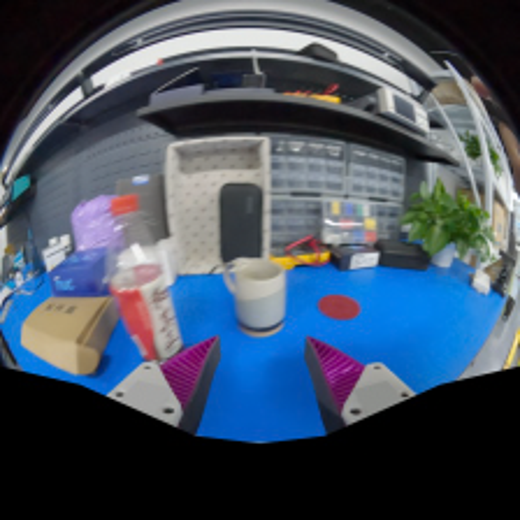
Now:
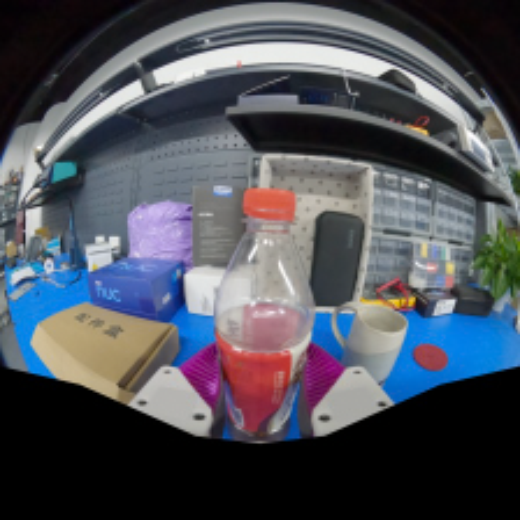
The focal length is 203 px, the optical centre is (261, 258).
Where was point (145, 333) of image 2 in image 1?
[91, 305]
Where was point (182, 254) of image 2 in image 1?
[116, 239]
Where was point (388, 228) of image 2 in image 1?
[295, 191]
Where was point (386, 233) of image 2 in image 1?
[294, 195]
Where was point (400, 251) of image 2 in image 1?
[311, 211]
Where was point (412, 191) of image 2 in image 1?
[321, 155]
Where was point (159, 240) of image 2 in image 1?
[96, 231]
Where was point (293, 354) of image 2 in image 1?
[143, 290]
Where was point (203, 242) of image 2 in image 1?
hidden
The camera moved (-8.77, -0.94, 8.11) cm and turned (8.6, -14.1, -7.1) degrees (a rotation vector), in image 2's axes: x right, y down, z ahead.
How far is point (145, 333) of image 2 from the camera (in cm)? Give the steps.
In image 1: (91, 305)
Lens distortion: too large to triangulate
Estimated depth ≈ 23.7 cm
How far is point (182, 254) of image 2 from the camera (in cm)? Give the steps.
In image 1: (116, 239)
Lens distortion: too large to triangulate
Estimated depth ≈ 49.5 cm
